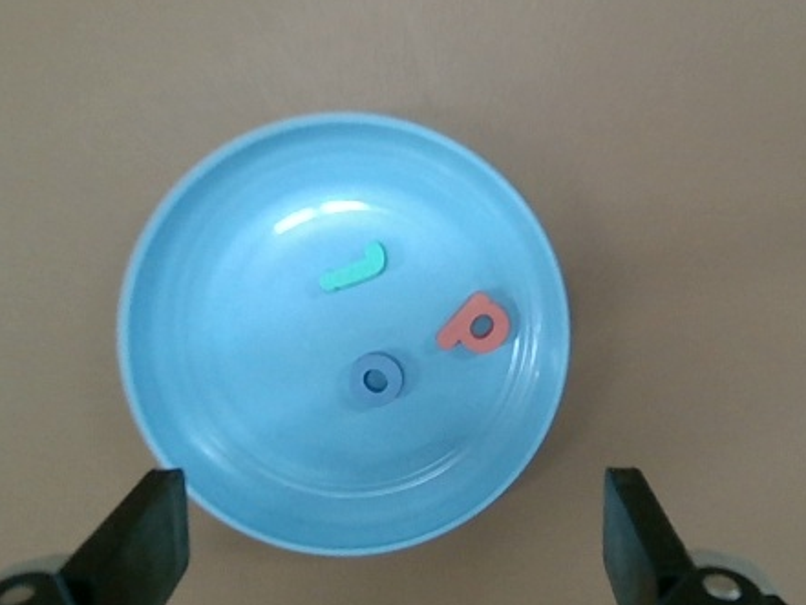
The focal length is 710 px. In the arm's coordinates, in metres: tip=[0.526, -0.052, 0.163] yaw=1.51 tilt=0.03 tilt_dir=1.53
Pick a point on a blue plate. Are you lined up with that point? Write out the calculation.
Blue plate: pixel (161, 318)
Going straight down, the gripper lands at: (409, 319)
Offset right in the image ≈ -0.111 m
Offset up in the image ≈ 0.005 m
Image right, in the arm's axes = (cos(yaw), sin(yaw)) = (cos(1.51), sin(1.51)) = (0.061, 0.998)
Image up, in the arm's axes = (-sin(yaw), cos(yaw)) = (-0.998, 0.061)
Move = offset right · image right + offset up · image up = -0.111 · (0.061, 0.998) + 0.005 · (-0.998, 0.061) = (-0.012, -0.110) m
Goal = tip + move = (0.526, -0.052) + (-0.012, -0.110) = (0.514, -0.162) m
Distance to move = √((-0.012)² + (-0.110)²) = 0.111 m
Lined up (within 0.02 m)? 0.111 ≥ 0.02, so no
